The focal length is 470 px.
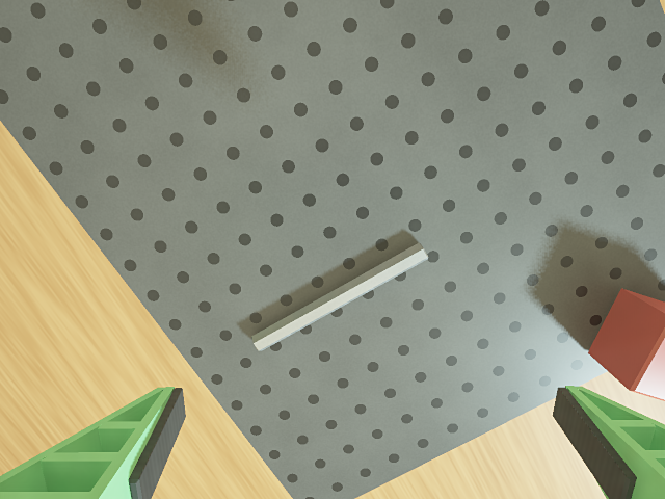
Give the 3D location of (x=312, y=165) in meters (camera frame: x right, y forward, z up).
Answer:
(-0.007, 0.166, 0.030)

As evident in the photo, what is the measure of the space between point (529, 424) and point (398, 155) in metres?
0.12

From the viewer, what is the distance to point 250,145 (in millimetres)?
164

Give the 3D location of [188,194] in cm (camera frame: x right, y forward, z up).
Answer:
(-5.2, 16.9, 2.0)

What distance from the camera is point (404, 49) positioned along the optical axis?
15.6 cm

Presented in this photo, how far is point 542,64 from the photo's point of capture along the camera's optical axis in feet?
0.52

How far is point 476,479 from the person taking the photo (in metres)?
0.20

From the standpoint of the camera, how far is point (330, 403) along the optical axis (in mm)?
192

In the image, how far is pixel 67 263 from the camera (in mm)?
176

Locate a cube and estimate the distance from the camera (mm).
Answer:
[634, 343], 165 mm

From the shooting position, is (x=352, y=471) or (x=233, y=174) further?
(x=352, y=471)

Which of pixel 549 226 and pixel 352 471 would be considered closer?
pixel 549 226

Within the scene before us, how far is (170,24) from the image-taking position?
0.15m

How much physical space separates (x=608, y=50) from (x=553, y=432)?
5.87 inches

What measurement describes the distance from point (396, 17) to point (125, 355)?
0.16 metres

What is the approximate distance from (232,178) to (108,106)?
0.156ft

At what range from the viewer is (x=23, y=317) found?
0.595 feet
